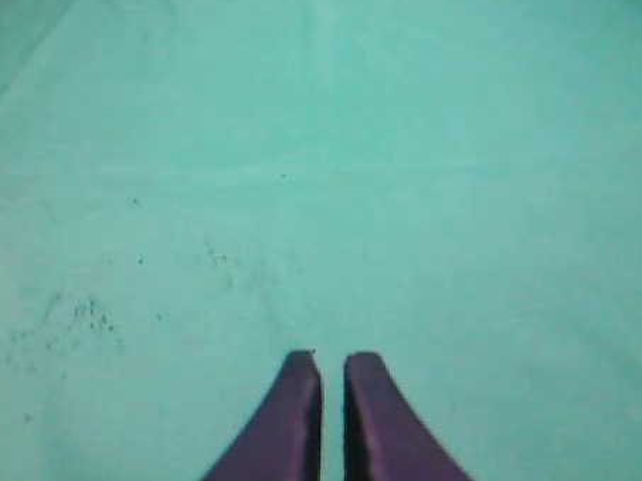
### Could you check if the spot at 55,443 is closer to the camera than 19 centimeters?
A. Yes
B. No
B

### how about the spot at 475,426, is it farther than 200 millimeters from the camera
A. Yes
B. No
A

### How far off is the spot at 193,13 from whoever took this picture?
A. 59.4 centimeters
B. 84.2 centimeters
A

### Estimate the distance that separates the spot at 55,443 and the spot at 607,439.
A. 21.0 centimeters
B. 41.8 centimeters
A

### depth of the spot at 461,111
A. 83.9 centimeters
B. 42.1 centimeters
B

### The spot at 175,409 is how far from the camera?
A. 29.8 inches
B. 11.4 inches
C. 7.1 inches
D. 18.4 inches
B

